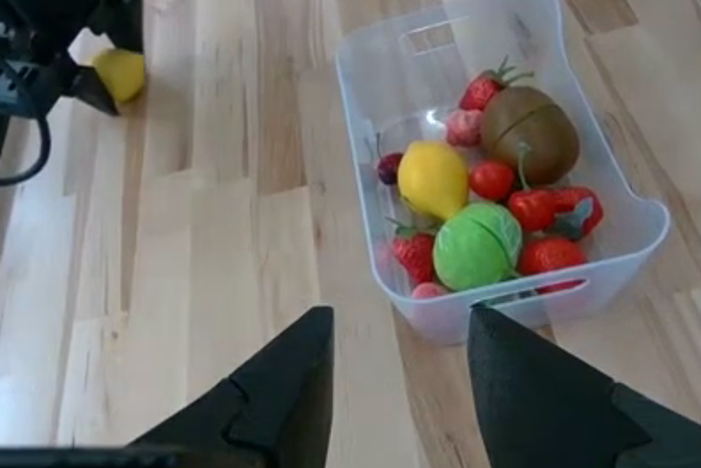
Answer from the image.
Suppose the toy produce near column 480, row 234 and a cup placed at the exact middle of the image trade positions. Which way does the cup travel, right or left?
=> Right.
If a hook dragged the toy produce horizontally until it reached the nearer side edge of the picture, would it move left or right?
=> Right.
